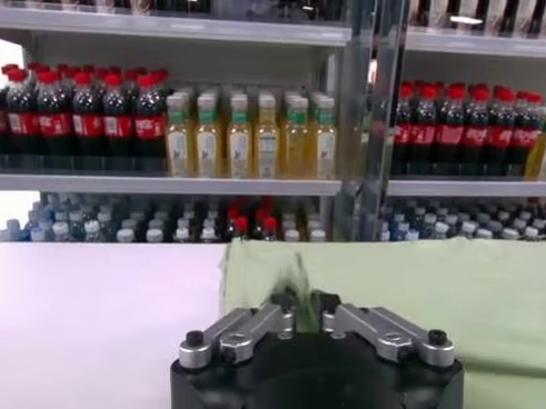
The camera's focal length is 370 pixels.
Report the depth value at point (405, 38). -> 30.3 in
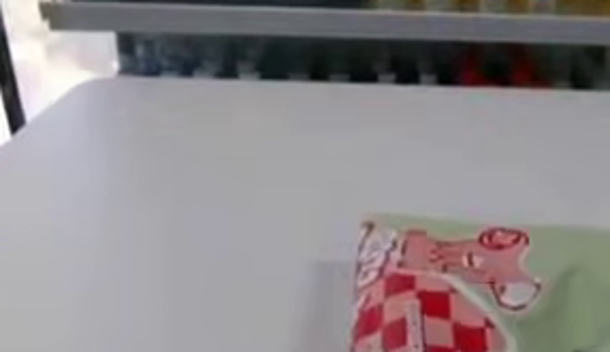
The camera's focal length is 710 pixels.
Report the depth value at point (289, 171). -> 15.2 in
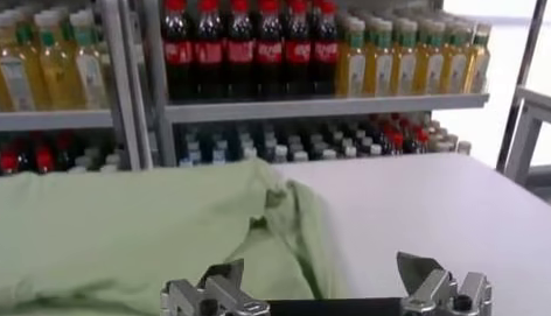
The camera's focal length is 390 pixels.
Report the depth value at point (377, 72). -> 39.4 in
